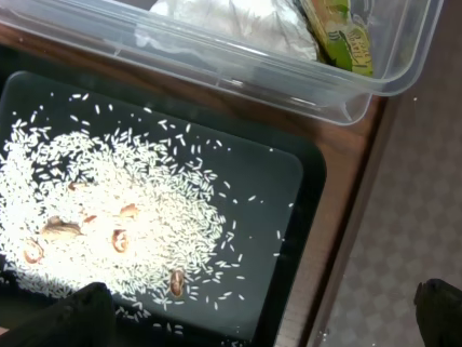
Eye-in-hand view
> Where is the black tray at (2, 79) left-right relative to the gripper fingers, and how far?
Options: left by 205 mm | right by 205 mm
left by 205 mm
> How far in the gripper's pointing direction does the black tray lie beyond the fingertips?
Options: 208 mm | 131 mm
208 mm
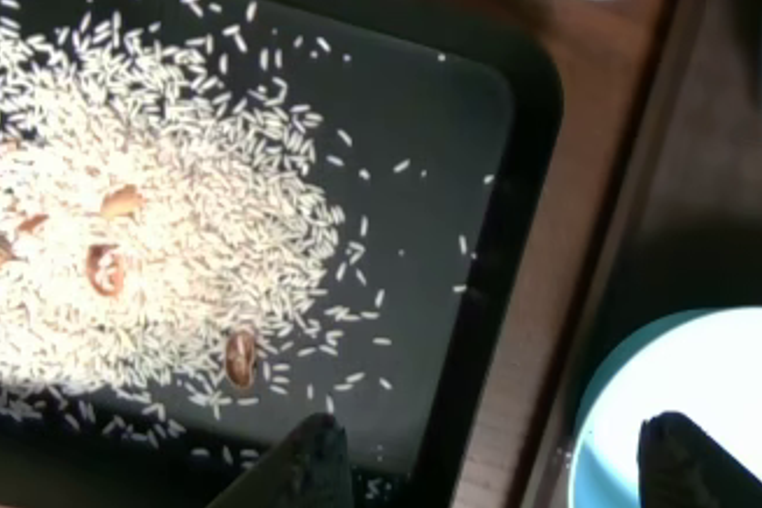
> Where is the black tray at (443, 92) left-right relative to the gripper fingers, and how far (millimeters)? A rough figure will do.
left by 16 mm
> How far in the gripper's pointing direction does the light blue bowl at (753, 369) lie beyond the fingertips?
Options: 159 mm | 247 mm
159 mm
